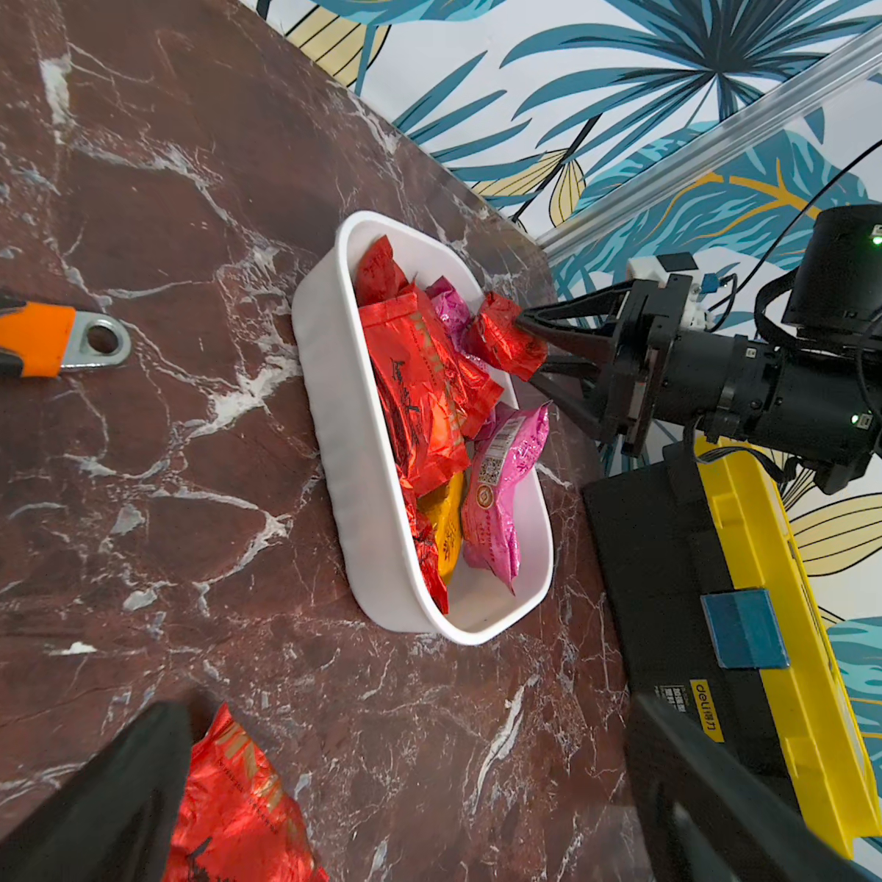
The z-distance from the camera to the red tea bag located at (419,411) is twenty-nine centimetres.
Distance from the fingertips to the magenta bag located at (507,451): twenty-four centimetres.
Straight-line range from the fingertips to the red sachet located at (503,344): twenty-eight centimetres.
